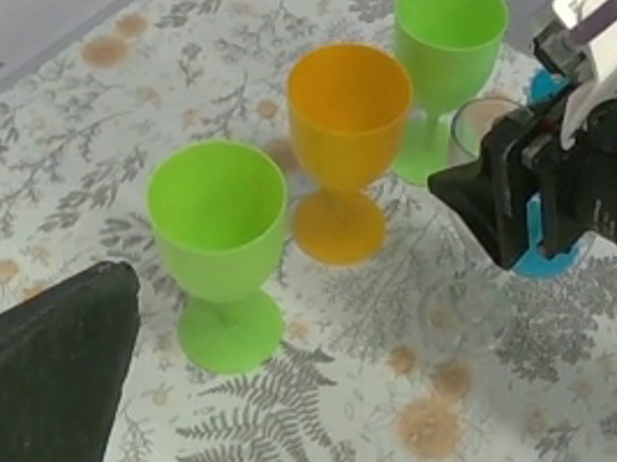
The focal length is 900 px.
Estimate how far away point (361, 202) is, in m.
0.746
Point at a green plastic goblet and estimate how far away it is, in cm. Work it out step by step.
Position in the image: (218, 192)
Edges: (162, 257), (280, 257)
Span in the image = 280 - 162 = 118 px
Actual span ~ 7.0 cm
Depth = focal length * actual span / span in the image = 900 * 7.0 / 118 = 53.4 cm
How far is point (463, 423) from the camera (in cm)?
63.9
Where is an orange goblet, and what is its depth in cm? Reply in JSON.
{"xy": [347, 88], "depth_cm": 64.6}
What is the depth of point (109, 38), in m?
0.831
